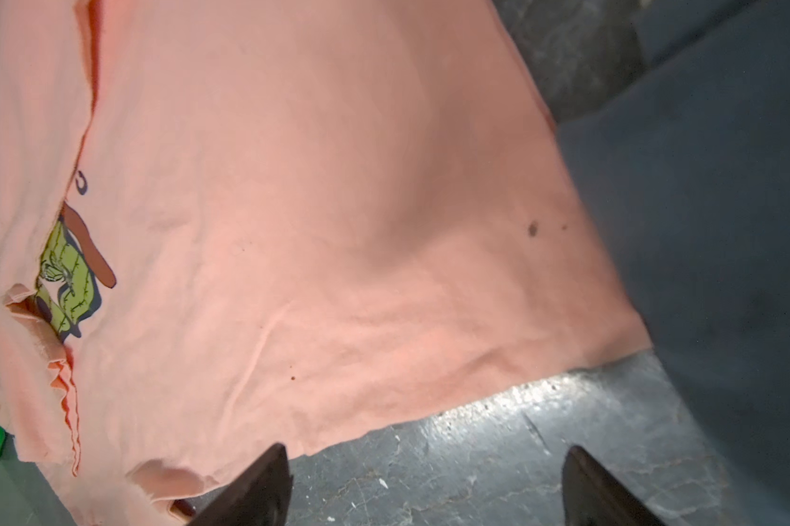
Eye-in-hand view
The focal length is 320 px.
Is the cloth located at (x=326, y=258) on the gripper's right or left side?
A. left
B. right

A

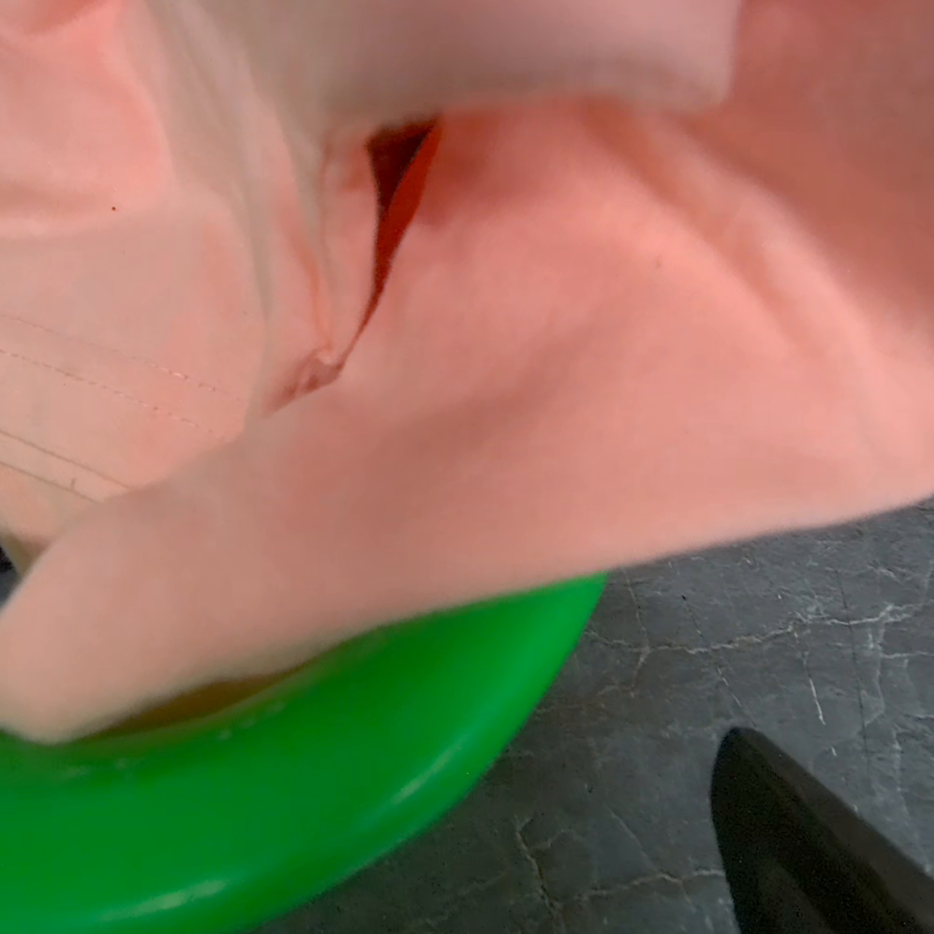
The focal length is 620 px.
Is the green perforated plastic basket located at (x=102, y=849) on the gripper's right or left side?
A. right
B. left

B

